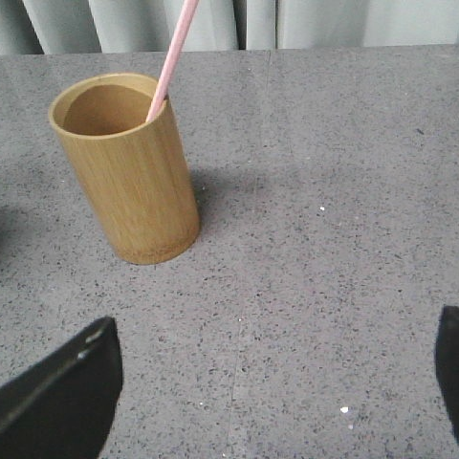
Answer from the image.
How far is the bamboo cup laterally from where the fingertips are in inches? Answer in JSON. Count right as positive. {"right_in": -4}
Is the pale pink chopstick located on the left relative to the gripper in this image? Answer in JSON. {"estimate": true}
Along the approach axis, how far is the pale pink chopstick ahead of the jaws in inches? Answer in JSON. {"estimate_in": 8}
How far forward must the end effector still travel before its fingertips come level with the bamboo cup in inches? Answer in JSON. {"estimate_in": 8}
